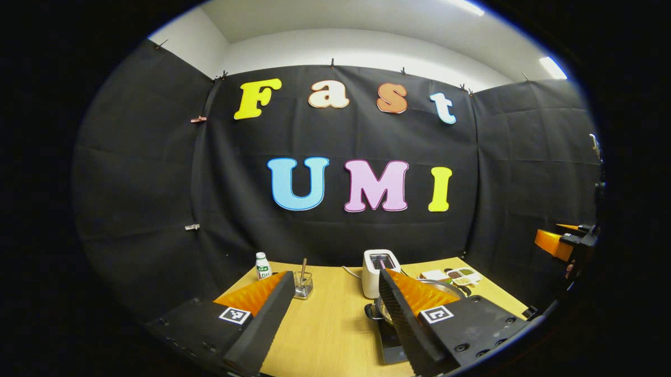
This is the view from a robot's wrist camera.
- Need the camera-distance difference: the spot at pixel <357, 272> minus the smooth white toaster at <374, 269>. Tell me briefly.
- 23.6 cm farther.
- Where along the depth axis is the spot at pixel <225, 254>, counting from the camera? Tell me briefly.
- Somewhere near 90.2 cm.
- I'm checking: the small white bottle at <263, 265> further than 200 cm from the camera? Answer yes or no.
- no
